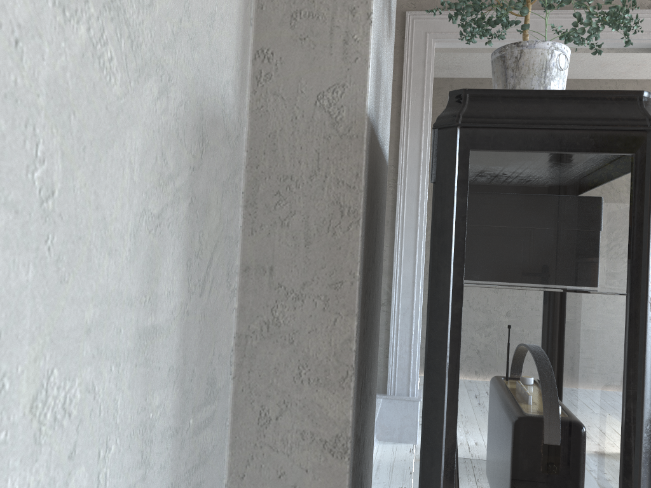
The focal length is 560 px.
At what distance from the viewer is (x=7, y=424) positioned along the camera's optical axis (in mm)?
416

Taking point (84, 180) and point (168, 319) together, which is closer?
point (84, 180)

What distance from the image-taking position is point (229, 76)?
83 cm

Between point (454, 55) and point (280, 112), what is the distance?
5095 millimetres

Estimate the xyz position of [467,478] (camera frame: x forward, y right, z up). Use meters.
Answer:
(0.78, 0.16, -0.33)

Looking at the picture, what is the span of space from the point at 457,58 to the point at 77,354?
5.68 meters

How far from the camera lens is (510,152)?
2.59ft

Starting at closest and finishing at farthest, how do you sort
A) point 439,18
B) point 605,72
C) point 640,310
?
point 640,310 < point 439,18 < point 605,72

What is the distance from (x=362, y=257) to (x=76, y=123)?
50cm

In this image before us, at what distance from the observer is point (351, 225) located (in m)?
0.88

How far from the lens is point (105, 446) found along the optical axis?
21.6 inches

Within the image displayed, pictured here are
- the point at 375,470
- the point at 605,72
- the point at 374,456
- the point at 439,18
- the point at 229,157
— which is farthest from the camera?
the point at 605,72

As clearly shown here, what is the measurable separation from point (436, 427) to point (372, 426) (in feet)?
1.60

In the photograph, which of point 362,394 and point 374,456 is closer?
point 362,394

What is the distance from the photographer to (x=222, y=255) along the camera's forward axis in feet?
2.75

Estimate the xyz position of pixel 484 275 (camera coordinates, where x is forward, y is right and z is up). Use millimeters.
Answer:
(788, 189, -44)

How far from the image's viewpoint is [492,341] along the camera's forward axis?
2.57 feet

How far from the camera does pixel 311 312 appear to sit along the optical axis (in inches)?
34.9

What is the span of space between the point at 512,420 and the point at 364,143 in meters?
0.46

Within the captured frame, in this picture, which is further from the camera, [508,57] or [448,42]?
[448,42]

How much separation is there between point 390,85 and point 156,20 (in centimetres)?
75

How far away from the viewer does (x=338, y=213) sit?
89cm

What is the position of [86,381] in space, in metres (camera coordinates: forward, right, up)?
(0.51, -0.24, -0.13)
